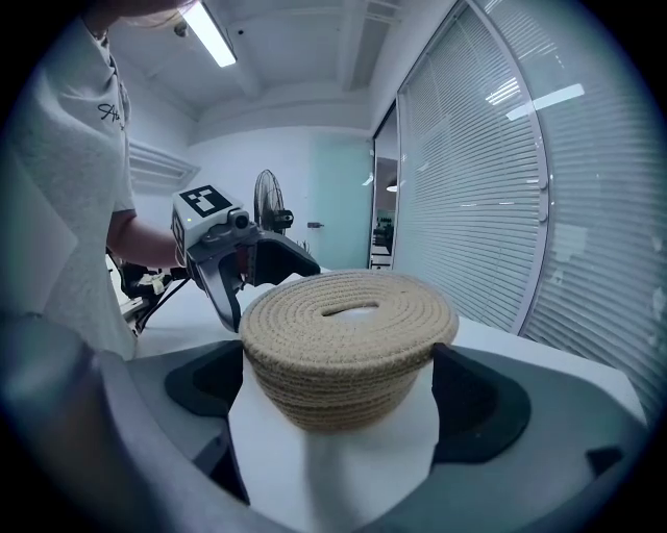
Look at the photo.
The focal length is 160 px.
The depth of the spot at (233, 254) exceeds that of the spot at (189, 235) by 43 millimeters.
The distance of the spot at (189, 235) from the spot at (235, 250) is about 56 millimeters.
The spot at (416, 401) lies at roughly 138 millimeters from the camera.
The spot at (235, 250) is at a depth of 175 millimeters.
